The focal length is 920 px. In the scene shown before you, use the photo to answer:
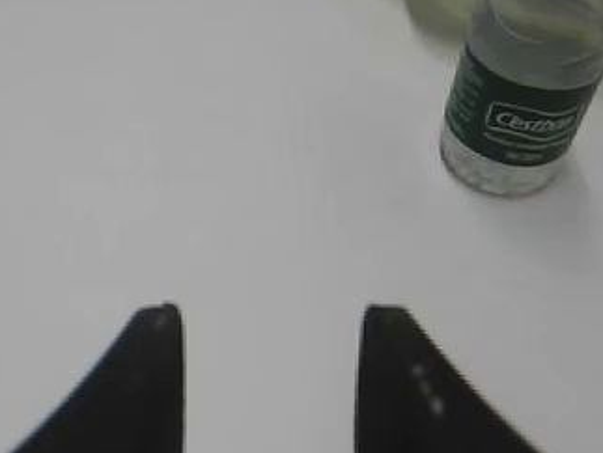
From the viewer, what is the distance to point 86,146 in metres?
0.454

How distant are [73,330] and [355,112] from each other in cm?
18.9

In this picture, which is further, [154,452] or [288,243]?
[288,243]

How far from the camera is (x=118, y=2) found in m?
0.523

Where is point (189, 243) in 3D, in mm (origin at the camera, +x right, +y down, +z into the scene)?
(-52, 8, 424)

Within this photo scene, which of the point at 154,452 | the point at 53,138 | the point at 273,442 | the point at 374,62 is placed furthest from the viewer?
the point at 374,62

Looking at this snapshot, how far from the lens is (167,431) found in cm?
10.5

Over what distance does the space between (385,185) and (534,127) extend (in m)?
0.078

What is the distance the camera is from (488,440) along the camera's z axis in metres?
0.088

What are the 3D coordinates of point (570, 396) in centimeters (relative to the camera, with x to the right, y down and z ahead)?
(11.0, 6.9, 39.7)

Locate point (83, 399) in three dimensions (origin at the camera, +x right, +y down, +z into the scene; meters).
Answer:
(-0.022, 0.017, 0.094)

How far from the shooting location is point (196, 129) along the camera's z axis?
1.535ft

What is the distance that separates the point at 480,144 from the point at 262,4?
0.565 feet

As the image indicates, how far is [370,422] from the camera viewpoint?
0.110 m

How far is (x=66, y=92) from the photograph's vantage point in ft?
1.560

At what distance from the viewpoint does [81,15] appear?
513 millimetres

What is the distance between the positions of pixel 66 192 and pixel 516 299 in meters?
0.214

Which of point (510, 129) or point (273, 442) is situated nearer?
point (273, 442)

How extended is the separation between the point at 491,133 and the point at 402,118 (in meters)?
0.070

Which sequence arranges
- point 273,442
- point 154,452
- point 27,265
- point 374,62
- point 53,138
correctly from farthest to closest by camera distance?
point 374,62, point 53,138, point 27,265, point 273,442, point 154,452

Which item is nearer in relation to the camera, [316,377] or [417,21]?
[316,377]

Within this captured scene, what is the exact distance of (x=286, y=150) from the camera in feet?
1.525

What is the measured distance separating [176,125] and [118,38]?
0.247 ft
